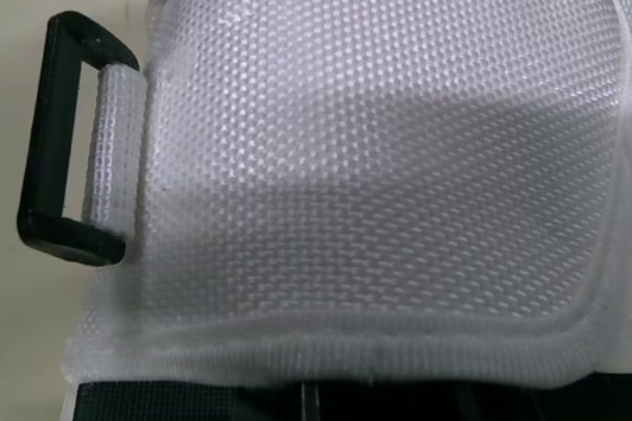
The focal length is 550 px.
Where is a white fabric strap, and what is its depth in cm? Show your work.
Position in the image: (115, 154)
Edges: (107, 230), (122, 66)
Size in pixels = sqrt((122 - 107)^2 + (230 - 66)^2) = 165 px
Actual size: about 2.3 cm
Distance from the camera = focal length * actual size / size in pixels = 550 * 2.3 / 165 = 7.7 cm
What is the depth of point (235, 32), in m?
0.08
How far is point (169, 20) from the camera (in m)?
0.09
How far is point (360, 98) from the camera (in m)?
0.07
